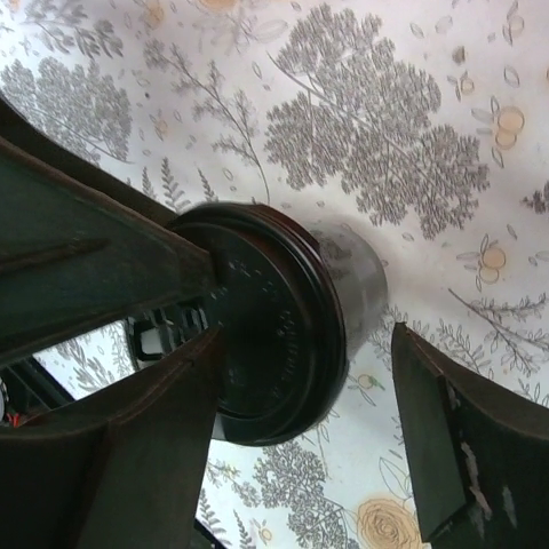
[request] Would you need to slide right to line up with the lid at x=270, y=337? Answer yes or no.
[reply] No.
